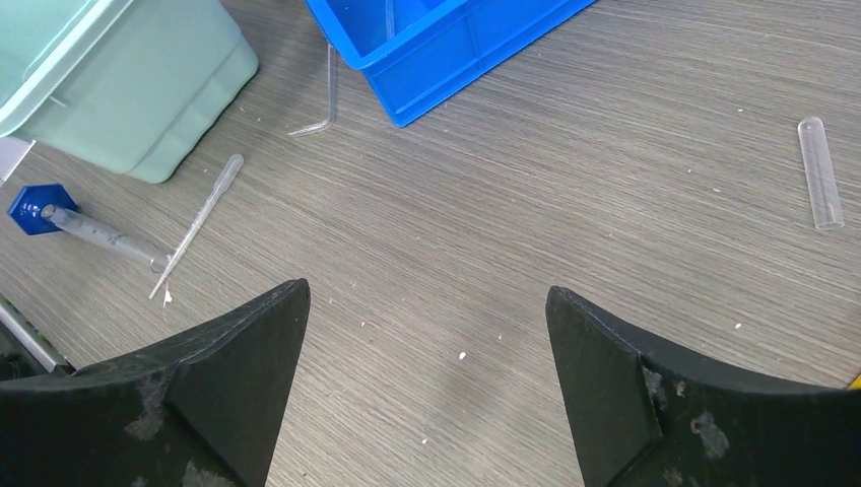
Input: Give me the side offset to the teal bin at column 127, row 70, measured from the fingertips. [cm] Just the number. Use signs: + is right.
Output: -24.1
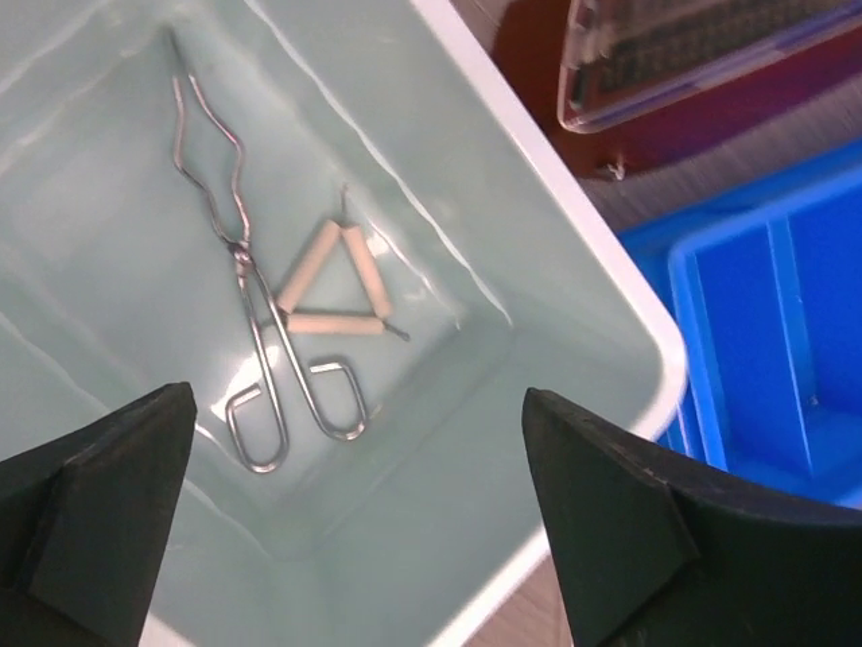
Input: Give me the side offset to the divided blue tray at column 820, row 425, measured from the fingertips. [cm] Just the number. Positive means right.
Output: +33.2
